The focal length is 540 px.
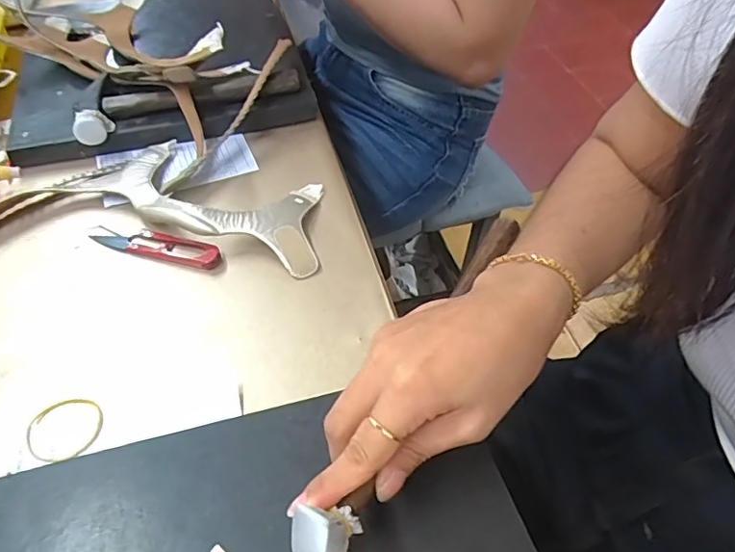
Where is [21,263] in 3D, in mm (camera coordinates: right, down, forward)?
(-287, -10, 434)

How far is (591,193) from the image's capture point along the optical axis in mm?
348

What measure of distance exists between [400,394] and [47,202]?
0.400 meters

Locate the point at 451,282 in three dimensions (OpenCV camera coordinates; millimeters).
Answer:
(177, 15, 1141)

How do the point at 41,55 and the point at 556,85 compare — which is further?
the point at 556,85

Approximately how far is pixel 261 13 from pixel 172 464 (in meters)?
0.557

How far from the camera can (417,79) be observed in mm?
665

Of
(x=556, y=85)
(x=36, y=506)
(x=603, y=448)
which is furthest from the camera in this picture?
(x=556, y=85)

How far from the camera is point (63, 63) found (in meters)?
0.571

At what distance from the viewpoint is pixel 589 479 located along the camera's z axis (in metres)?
0.396

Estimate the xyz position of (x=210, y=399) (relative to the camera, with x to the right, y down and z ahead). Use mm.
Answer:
(-107, 84, 360)

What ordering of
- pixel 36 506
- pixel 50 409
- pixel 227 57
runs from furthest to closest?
pixel 227 57 > pixel 50 409 > pixel 36 506

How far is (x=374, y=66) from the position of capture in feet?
2.192

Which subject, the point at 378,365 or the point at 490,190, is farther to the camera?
the point at 490,190

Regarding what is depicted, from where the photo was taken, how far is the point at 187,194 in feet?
1.612

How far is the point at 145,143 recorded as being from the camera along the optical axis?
522 mm

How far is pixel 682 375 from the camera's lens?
0.381 m

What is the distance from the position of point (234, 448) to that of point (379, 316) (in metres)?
0.146

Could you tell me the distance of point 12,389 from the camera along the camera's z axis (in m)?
0.359

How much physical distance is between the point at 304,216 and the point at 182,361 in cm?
16.3

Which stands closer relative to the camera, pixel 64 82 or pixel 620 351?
pixel 620 351

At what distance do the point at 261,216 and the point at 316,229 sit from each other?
0.159 feet

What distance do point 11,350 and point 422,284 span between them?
838 millimetres
